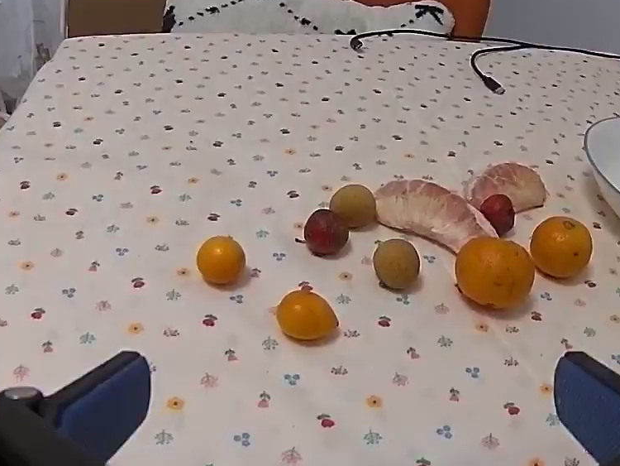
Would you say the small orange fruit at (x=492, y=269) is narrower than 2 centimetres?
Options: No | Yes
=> No
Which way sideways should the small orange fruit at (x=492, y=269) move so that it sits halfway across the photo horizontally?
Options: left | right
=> left
